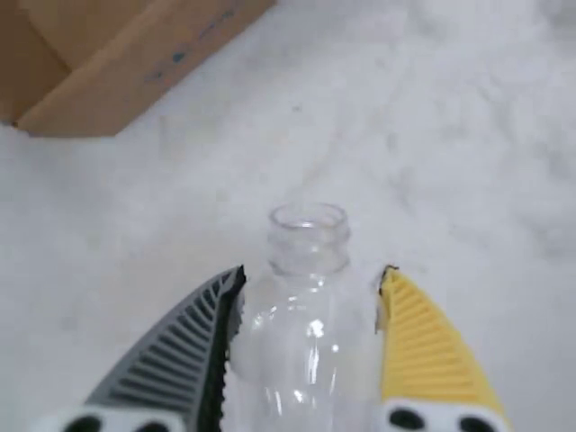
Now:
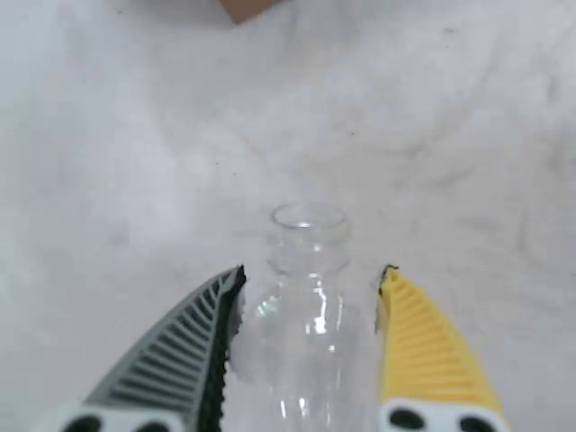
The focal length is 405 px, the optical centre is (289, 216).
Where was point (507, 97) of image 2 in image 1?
[360, 157]
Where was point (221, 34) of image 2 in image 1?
[109, 141]
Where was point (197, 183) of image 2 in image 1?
[121, 272]
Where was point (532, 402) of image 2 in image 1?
hidden
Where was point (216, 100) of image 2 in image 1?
[119, 199]
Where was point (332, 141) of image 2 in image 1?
[226, 217]
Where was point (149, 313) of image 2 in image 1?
hidden
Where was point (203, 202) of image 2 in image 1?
[131, 287]
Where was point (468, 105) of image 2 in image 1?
[330, 169]
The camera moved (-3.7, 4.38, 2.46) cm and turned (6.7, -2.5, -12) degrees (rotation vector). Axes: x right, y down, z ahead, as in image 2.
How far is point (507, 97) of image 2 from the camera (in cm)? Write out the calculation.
In image 1: (360, 157)
Lens distortion: small
Without the rotation = (360, 157) rotated by (-6.7, 2.5, 12) degrees = (383, 222)
Shift in y = 222 - 97 = 125 px
Pixels from centre = 222 - 216 = 6 px
Depth = (focal length * move down - pixels from centre * move ahead) / shift = (405 * 4.38 - 6 * 2.46) / 125 = (1773.9 - 14.76) / 125 = 1759.14 / 125 = 14.1 cm
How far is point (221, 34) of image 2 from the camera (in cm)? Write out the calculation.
In image 1: (109, 141)
Lens distortion: small
Without the rotation = (109, 141) rotated by (-6.7, 2.5, 12) degrees = (147, 157)
Shift in y = 157 - 34 = 123 px
Pixels from centre = 157 - 216 = -59 px
Depth = (focal length * move down - pixels from centre * move ahead) / shift = (405 * 4.38 - (-59) * 2.46) / 123 = (1773.9 - (-145.14)) / 123 = 1919.04 / 123 = 15.6 cm
